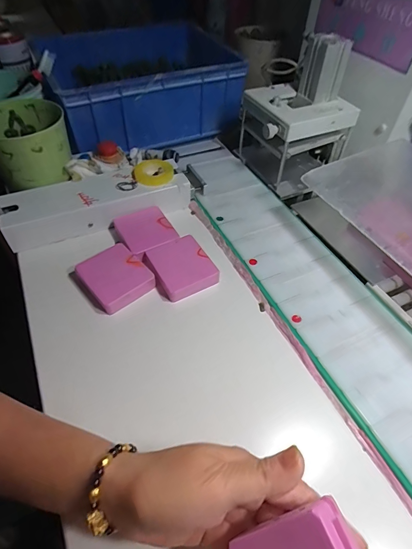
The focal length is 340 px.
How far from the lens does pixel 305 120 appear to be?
0.472 m

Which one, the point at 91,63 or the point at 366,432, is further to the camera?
the point at 91,63

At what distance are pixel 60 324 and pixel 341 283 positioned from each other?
387mm

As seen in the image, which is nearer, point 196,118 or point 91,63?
point 196,118

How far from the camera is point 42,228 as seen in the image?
43.9 cm

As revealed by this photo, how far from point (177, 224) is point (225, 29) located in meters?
0.889

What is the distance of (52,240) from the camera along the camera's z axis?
458mm

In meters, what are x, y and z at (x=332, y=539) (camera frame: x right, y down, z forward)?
(0.065, 0.137, 0.174)

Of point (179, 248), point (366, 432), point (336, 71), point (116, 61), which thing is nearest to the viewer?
point (366, 432)

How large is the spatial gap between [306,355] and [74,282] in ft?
0.956

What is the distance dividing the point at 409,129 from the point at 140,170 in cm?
39.1

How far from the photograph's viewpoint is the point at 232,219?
0.501 metres

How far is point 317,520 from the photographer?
177 millimetres

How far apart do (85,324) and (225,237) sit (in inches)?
9.24

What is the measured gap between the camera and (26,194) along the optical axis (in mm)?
461

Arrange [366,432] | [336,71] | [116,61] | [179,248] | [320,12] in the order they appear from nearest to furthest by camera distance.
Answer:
[366,432], [179,248], [336,71], [320,12], [116,61]

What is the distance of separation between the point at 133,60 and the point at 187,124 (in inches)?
8.15

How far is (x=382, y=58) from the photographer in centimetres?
47.6

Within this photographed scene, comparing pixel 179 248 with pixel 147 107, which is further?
pixel 147 107

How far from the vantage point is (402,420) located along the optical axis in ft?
1.026

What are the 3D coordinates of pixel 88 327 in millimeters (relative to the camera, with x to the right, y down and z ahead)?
(-169, 77, 484)

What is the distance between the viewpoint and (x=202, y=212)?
0.512 m

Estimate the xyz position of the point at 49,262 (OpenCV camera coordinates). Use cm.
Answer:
(-22.2, -1.8, 47.6)
